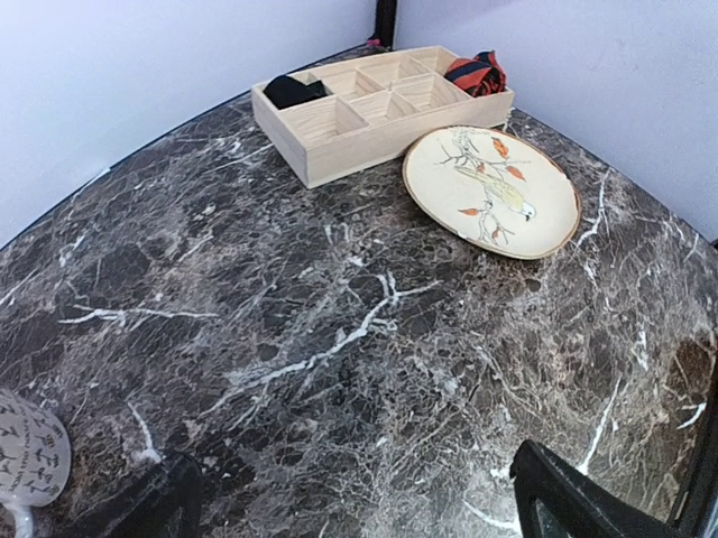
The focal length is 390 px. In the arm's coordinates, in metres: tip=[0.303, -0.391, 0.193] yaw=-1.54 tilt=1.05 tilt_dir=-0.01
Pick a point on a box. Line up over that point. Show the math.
Box: at (370, 146)
Spot straight below the gripper: (342, 498)
Error right in the image ≈ 0.030 m
Error up in the image ≈ 0.330 m
Image right, in the arm's axes = (cos(yaw), sin(yaw)) = (cos(-1.54), sin(-1.54)) = (0.031, -1.000)
Image up, in the arm's axes = (-sin(yaw), cos(yaw)) = (1.000, 0.031)
Move = error right × image right + error up × image up = 0.030 × (0.031, -1.000) + 0.330 × (1.000, 0.031) = (0.331, -0.020) m
Target = tip + move = (0.303, -0.391) + (0.331, -0.020) = (0.634, -0.411) m
Distance to move = √(0.331² + (-0.020)²) = 0.332 m
Lined up before the move (within 0.02 m)? 0.332 ≥ 0.02, so no
